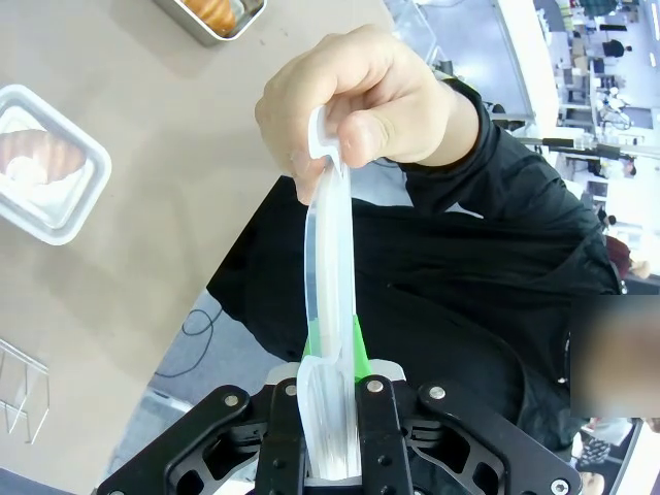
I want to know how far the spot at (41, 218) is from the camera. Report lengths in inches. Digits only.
15.1
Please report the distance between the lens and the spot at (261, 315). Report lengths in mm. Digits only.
644
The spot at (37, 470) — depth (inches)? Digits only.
15.3
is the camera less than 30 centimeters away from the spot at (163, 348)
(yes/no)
No.
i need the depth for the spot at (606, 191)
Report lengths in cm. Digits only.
417.4
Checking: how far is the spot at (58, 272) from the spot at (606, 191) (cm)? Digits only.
571.4
